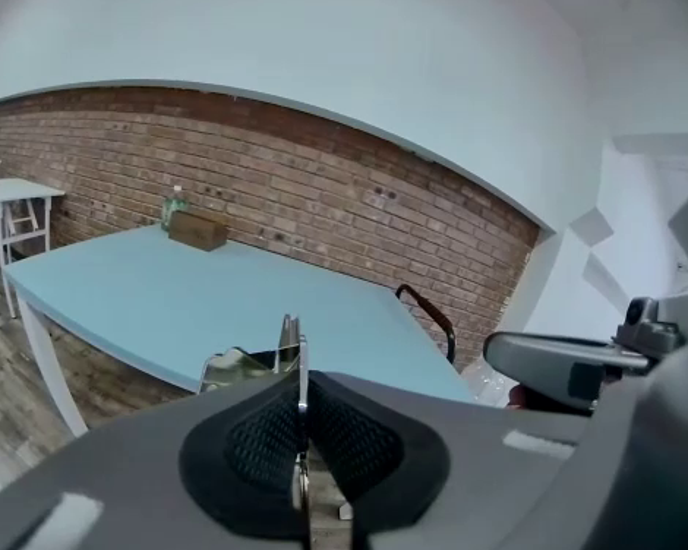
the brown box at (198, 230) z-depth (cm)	68.8
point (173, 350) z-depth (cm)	29.7
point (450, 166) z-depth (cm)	93.5
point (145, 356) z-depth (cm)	25.5
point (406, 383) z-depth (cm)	47.6
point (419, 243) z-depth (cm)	111.6
